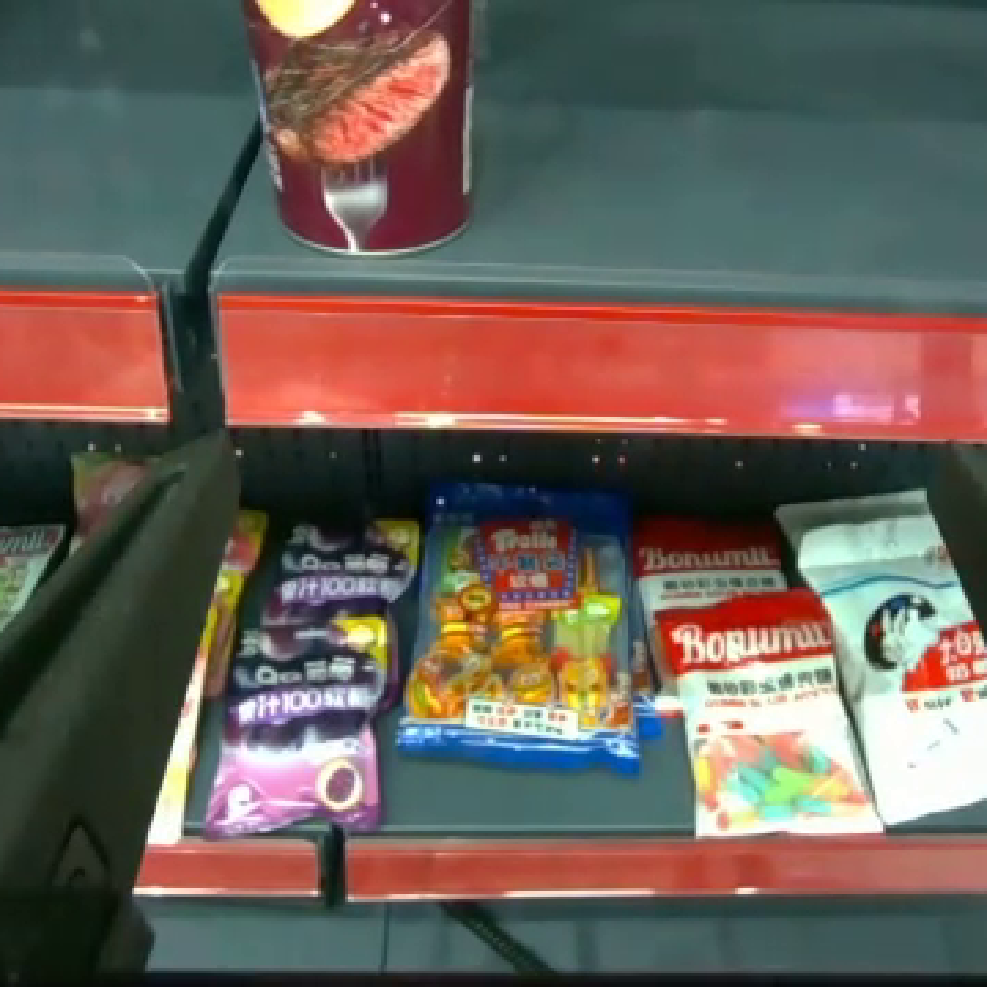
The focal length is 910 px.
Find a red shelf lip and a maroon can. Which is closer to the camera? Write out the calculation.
Red shelf lip: at (338, 360), depth ~ 27.3 cm
Maroon can: at (363, 58), depth ~ 24.1 cm
Comparison: 24.1 < 27.3
Closer to the camera: maroon can
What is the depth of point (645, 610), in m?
0.67
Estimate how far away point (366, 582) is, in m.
0.68
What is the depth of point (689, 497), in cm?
75.1
